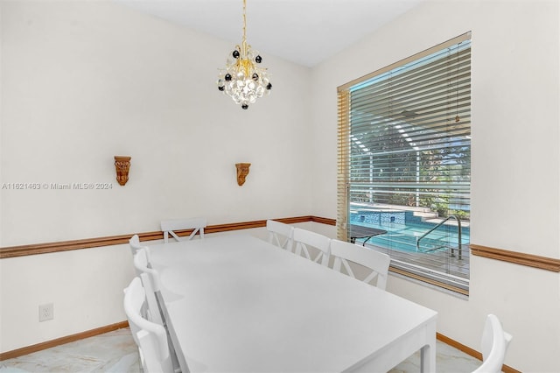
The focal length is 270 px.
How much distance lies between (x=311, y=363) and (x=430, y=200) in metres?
1.81

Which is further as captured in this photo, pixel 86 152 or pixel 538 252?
pixel 86 152

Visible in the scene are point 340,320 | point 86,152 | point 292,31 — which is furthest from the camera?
point 292,31

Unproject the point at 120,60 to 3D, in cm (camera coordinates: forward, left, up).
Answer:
(229, 136, 107)

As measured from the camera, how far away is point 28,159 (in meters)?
1.96

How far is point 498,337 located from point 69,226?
2603 millimetres

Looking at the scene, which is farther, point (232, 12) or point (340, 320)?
point (232, 12)

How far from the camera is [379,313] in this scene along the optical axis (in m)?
1.05

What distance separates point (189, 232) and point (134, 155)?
0.86 meters

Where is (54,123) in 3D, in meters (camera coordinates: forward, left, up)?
(2.04, 1.71, 0.48)

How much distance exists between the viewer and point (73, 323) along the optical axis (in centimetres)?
211

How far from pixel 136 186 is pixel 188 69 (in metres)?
1.22

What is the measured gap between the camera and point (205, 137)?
8.86 feet

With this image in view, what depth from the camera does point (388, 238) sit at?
2.52 m

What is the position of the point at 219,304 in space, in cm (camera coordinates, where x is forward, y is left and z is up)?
(112, 25, -49)

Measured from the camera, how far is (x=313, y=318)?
1012 millimetres

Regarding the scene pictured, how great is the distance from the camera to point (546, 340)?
1.55 m

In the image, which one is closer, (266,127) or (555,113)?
(555,113)

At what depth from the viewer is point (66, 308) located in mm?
2090

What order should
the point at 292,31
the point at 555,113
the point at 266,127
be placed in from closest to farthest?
the point at 555,113 < the point at 292,31 < the point at 266,127

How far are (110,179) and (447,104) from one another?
8.99ft

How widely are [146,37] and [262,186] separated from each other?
1803mm

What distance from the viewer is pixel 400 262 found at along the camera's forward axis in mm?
2414
